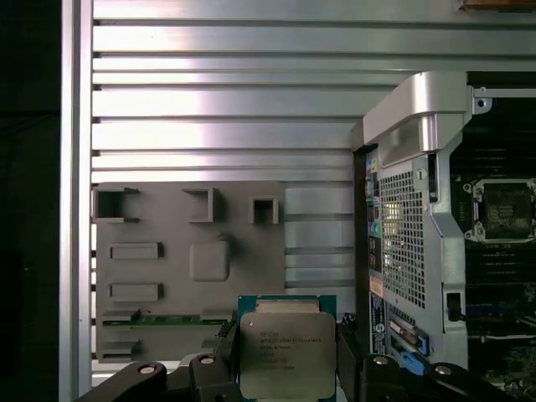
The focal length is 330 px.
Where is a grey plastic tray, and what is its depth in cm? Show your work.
Pixel: (168, 227)
Edge pixels: (96, 272), (285, 270)
Size in the image = sqrt((285 - 96)^2 + (272 - 270)^2) = 189 px
Real size ≈ 21.9 cm
Depth = focal length * real size / size in the image = 330 * 21.9 / 189 = 38.2 cm
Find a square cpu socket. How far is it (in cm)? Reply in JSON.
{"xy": [504, 210], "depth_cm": 38.5}
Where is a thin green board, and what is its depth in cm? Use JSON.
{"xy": [168, 316], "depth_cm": 37.8}
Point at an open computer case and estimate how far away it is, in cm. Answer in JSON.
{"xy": [410, 167], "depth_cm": 27.4}
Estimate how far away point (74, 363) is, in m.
0.389
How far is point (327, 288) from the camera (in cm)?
39.7
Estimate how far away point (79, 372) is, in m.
0.387
